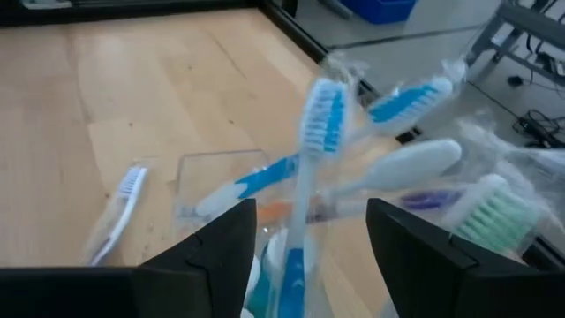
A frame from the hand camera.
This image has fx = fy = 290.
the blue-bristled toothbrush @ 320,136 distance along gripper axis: 2.9 centimeters
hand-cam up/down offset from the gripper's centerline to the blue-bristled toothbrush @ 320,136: up: 2.0 centimeters
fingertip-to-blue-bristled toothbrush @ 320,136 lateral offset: right: 0.6 centimeters
